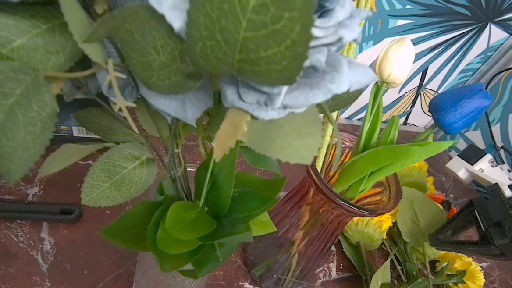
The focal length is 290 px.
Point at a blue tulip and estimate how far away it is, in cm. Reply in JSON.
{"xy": [459, 105], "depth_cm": 24.2}
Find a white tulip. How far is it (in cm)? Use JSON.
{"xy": [394, 63], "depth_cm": 28.6}
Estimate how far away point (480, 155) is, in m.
0.407
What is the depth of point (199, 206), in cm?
22.3
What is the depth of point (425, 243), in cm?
48.0
